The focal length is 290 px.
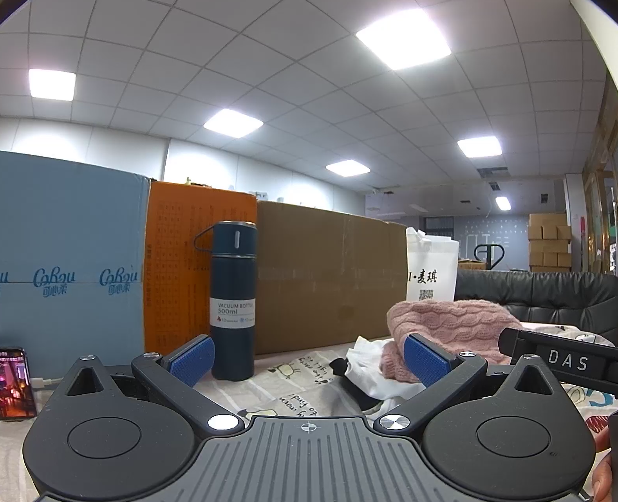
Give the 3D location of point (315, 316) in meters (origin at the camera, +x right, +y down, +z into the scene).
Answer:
(0.013, 0.128, 0.565)

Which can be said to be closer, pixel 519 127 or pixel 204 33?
pixel 204 33

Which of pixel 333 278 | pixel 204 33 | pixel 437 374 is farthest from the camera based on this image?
pixel 204 33

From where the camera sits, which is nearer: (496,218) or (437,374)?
(437,374)

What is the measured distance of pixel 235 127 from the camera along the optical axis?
3.418 metres

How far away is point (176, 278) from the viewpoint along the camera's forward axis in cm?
40.6

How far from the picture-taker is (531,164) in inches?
132.70

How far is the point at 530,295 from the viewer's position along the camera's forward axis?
132.8 centimetres

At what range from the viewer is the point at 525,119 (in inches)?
92.43

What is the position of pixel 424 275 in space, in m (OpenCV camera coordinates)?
(0.336, 0.068, 0.802)

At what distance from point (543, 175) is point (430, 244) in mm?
4710

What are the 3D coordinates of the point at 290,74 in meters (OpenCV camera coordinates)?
(-0.173, -1.640, 2.357)

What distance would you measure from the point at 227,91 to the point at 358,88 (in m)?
1.316

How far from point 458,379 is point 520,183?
5.577m

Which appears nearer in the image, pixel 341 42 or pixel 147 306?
pixel 147 306

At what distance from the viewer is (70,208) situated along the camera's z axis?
0.247 m

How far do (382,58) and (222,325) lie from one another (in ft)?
7.886

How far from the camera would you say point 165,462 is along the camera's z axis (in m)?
0.041

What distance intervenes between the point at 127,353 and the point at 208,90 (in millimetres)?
2986

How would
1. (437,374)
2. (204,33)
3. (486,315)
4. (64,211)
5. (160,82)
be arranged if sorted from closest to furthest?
(437,374), (64,211), (486,315), (204,33), (160,82)

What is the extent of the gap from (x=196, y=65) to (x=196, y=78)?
8.11 inches

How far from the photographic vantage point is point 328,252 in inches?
22.78

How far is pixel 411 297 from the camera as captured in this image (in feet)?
2.678
